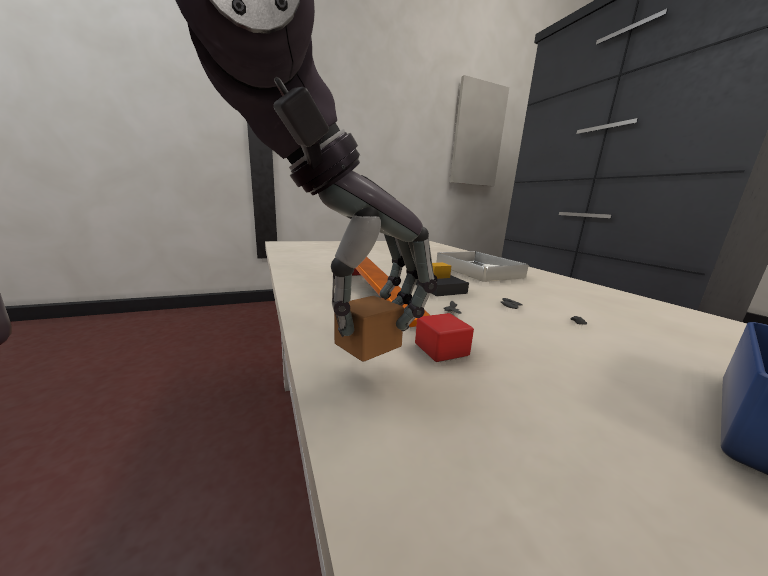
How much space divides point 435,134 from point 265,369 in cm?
274.1

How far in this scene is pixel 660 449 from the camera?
0.864ft

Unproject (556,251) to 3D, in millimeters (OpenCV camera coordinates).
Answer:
(1345, -285, 2238)

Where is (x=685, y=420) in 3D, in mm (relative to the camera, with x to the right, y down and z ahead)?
(318, 140, 303)

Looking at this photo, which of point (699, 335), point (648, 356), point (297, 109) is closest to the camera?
point (297, 109)

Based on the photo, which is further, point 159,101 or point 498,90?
point 498,90

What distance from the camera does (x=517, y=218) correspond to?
255.2 centimetres

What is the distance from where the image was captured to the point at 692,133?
1.505 m

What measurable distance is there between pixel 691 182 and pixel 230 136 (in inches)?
119.87

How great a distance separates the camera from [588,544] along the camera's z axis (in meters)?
0.185

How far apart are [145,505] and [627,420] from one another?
129.6 centimetres

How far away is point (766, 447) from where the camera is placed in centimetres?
23.8

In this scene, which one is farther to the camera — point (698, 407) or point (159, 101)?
point (159, 101)

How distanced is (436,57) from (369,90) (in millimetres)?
779

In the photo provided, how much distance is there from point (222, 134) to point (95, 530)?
2.455m

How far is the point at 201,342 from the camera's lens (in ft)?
6.254

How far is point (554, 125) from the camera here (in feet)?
7.167

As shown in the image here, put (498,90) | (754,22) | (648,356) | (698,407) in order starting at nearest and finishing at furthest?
1. (698,407)
2. (648,356)
3. (754,22)
4. (498,90)

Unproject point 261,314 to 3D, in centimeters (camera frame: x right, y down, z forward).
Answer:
(-102.8, 22.2, 240.7)

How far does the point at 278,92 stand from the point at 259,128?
3.3 centimetres

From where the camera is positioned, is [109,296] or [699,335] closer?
[699,335]

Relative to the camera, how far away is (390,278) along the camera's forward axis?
1.155ft

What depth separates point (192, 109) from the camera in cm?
217.2
